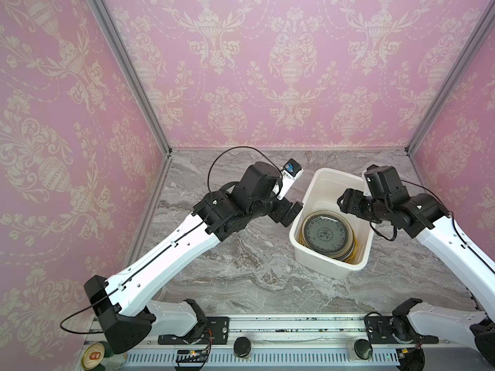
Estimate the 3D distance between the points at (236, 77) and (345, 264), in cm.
76.5
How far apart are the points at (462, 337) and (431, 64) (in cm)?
87.2
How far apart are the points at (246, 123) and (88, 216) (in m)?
0.68
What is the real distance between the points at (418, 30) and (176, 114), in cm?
97.7
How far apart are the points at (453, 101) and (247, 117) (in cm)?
83.5
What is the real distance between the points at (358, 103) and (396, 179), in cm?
61.2
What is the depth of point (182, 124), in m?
1.17
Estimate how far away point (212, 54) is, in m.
0.92
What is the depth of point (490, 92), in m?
0.82
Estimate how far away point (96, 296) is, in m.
0.39
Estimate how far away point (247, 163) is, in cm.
118.9
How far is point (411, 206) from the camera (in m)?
0.50
